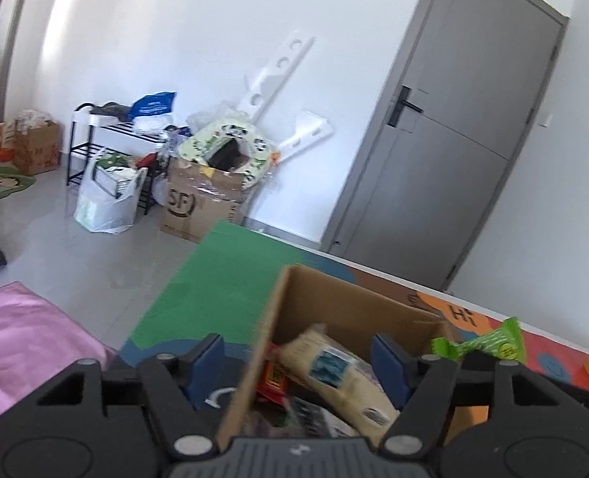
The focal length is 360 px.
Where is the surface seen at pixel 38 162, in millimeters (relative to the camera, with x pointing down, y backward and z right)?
(-508, -1819, -1630)

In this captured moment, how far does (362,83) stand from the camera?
1698 millimetres

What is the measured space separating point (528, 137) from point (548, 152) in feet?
0.845

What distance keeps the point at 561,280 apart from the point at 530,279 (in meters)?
0.210

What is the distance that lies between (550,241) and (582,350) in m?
0.861

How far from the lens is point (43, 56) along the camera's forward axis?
1724mm

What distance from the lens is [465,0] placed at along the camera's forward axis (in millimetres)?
1430

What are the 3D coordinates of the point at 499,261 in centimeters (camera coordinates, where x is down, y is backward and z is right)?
(10.7, -164.2, 106.5)

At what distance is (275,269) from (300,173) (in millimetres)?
1500

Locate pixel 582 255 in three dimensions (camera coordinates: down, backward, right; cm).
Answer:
(5.0, -105.3, 111.3)

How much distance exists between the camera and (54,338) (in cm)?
51.8

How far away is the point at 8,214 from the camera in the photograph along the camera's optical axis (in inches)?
56.40

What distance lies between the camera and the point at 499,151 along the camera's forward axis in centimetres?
175.2

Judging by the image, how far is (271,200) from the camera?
2006 millimetres

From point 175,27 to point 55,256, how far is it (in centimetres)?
133.1

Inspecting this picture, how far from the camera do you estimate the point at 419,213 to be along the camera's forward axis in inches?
77.21

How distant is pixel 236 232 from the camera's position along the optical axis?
0.539 meters

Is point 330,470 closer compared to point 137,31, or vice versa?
point 330,470

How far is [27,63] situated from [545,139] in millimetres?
3183

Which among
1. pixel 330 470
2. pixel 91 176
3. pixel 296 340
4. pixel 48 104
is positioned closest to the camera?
pixel 330 470

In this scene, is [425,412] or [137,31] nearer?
[425,412]

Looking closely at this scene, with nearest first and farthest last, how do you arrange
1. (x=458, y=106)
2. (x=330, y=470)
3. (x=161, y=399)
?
(x=330, y=470) < (x=161, y=399) < (x=458, y=106)

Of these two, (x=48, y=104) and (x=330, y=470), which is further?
(x=48, y=104)
